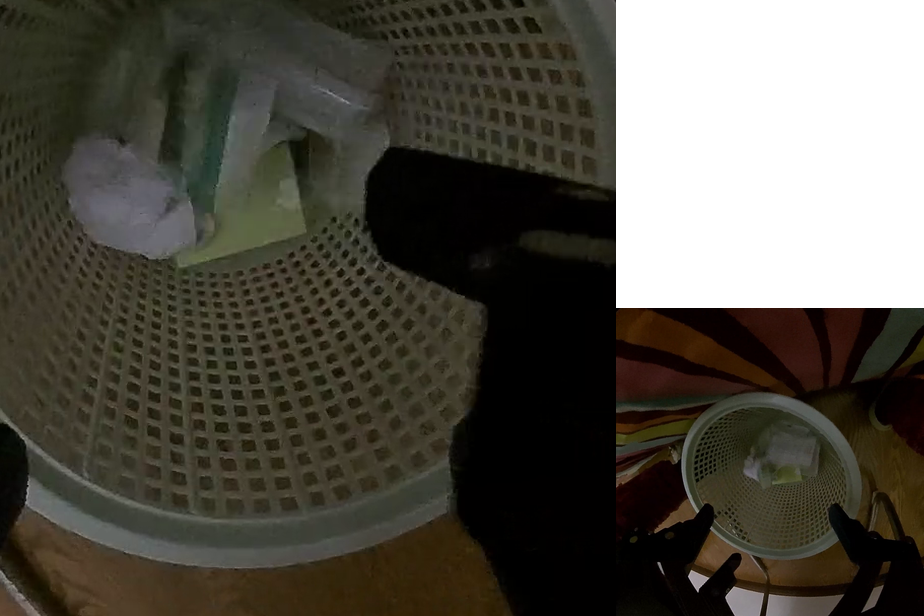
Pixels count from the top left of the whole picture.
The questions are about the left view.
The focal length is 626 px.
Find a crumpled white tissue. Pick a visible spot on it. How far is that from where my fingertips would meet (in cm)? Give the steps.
Where the fingertips would meet: pixel (236, 436), depth: about 13.1 cm
Crumpled white tissue: pixel (128, 204), depth: about 29.8 cm
Ahead = object depth - fingertip depth = 29.8 - 13.1 = 16.7 cm
Right of the fingertips: about -5.2 cm
Down from the fingertips: about -6.8 cm
Straight-line distance = sqrt(ahead^2 + right^2 + down^2) = sqrt(16.7^2 + (-5.2)^2 + (-6.8)^2) = 18.8 cm
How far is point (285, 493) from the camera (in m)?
0.235
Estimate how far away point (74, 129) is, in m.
0.315
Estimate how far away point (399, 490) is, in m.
0.224
